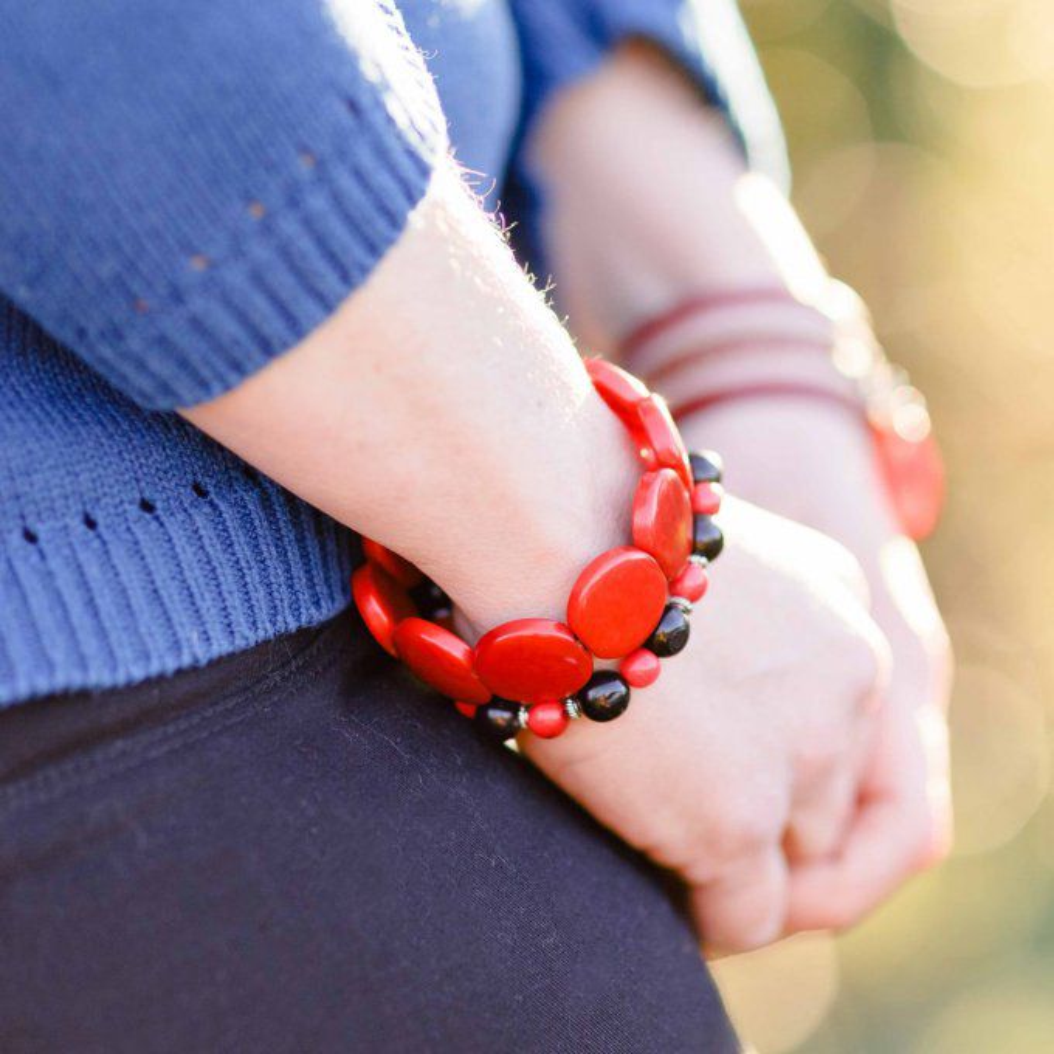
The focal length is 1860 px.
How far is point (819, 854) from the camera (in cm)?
44.1
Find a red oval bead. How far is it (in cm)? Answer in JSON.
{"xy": [532, 661], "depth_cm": 35.6}
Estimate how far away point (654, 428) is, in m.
0.370
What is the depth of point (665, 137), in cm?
49.2
